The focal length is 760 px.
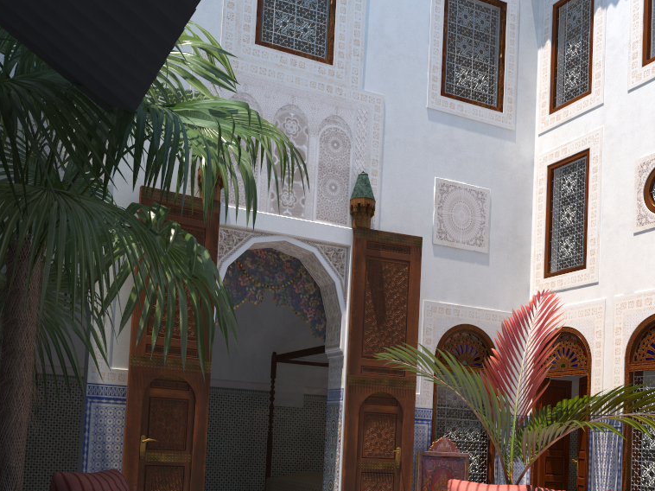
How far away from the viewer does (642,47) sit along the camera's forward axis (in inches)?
241

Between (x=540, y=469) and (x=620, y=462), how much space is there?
0.90 m

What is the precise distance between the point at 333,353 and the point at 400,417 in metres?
0.72

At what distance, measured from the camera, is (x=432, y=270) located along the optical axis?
20.5 ft

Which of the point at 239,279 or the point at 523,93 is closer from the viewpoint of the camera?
the point at 239,279

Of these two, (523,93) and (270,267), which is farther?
(523,93)

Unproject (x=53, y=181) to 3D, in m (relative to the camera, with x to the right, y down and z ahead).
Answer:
(-1.60, -0.37, 4.50)

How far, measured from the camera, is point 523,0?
23.7 ft

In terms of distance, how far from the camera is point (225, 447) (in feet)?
26.1

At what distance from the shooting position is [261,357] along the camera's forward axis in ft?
27.5

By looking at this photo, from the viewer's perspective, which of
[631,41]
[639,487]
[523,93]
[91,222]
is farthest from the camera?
[523,93]

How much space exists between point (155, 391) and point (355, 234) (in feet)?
6.44

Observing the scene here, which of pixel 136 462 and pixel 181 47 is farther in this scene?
pixel 181 47

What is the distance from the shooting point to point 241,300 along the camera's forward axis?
5.75m

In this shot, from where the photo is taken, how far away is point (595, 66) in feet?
21.3

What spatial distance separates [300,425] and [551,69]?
437cm

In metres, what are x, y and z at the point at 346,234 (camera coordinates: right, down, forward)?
(0.14, -0.07, 5.93)

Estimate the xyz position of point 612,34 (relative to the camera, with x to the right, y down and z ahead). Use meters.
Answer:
(2.21, -1.60, 6.42)

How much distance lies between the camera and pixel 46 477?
7081 millimetres

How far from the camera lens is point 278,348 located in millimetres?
8483

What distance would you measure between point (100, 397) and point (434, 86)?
3702 millimetres

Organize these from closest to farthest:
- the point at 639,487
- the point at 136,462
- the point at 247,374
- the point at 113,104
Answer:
the point at 113,104
the point at 136,462
the point at 639,487
the point at 247,374

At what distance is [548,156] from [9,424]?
5.00 m
